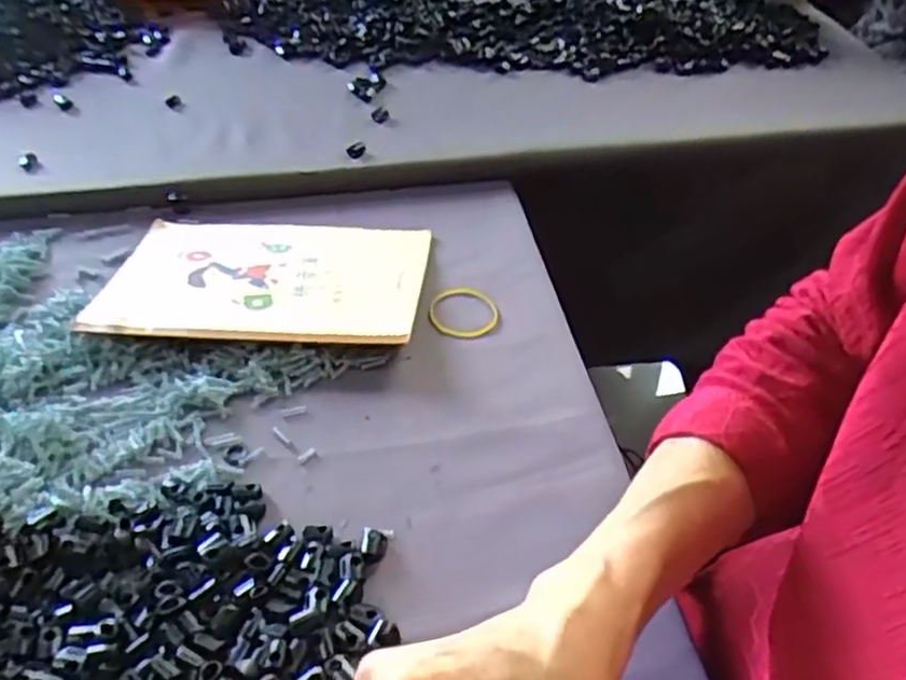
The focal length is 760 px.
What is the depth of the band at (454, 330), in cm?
50.9
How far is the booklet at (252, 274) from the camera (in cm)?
52.1
